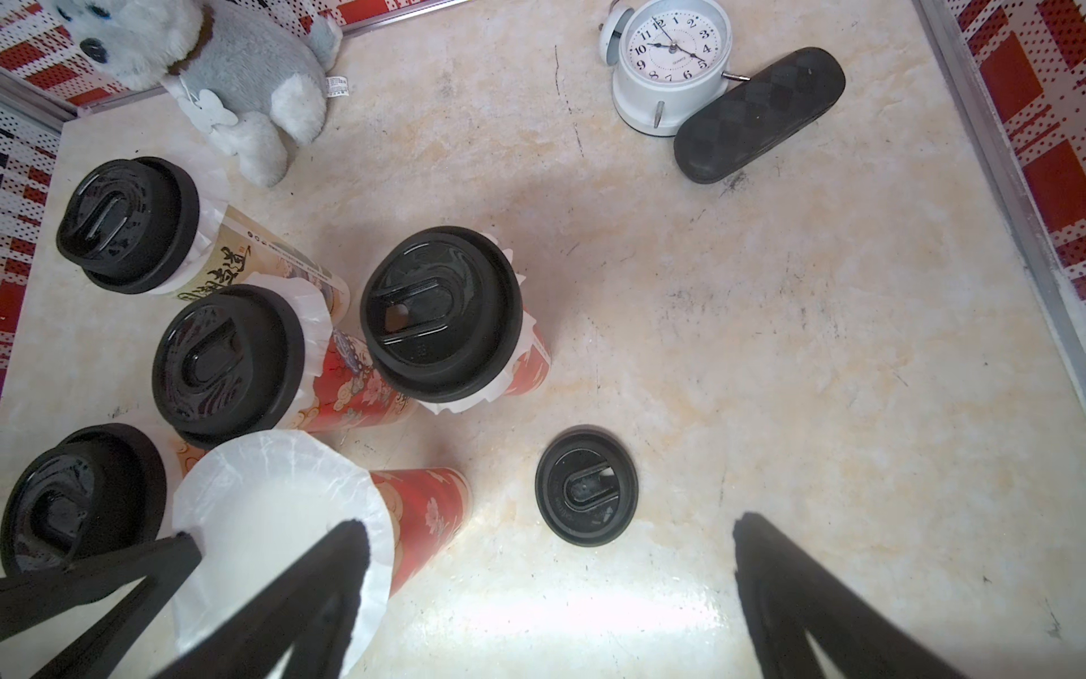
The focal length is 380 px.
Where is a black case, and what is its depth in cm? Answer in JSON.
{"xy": [758, 114], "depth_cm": 34.9}
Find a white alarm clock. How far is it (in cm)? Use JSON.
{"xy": [670, 52], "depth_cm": 36.5}
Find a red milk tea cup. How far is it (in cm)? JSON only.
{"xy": [430, 506], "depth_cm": 26.6}
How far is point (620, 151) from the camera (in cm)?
40.5
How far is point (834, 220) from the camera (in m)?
0.35
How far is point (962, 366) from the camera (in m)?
0.31
